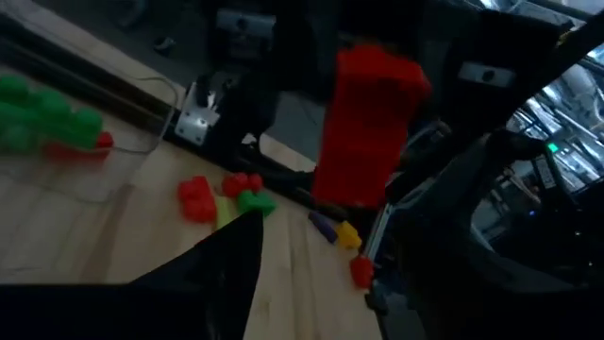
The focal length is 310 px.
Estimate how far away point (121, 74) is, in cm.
52.4
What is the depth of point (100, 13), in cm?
207.7
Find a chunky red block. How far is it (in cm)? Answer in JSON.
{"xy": [236, 182], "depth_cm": 51.2}
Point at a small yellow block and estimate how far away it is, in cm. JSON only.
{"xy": [349, 240], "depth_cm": 64.4}
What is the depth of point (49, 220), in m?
0.316
